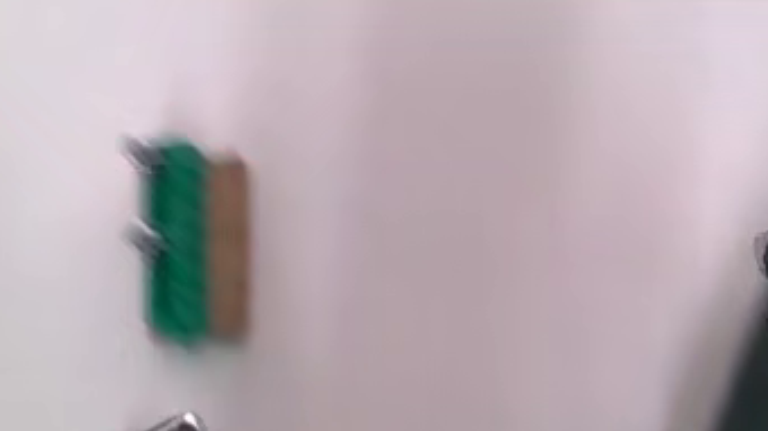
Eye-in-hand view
- Give me the longest visible dimension of the green terminal block @ (190, 233). (in mm)
- about 40 millimetres
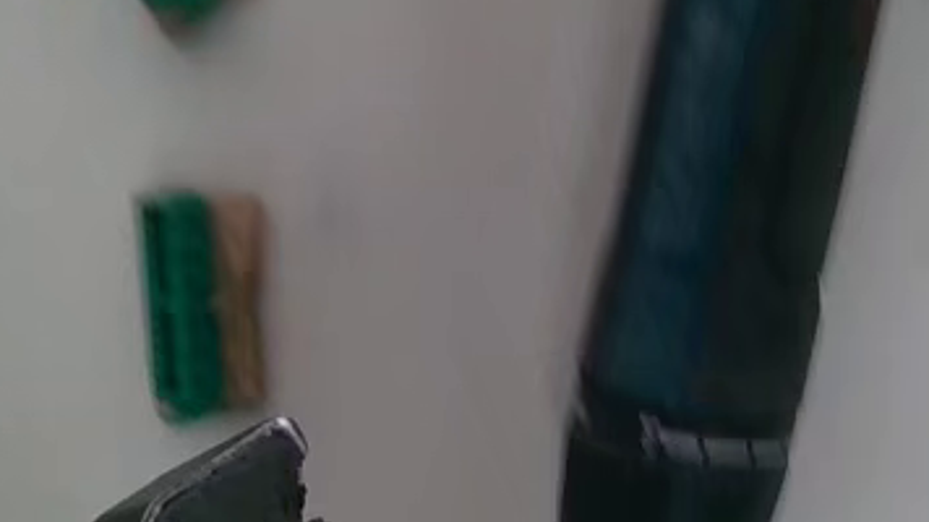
- Give me the longest visible dimension of the green connector @ (178, 228). (in mm)
- about 42 millimetres
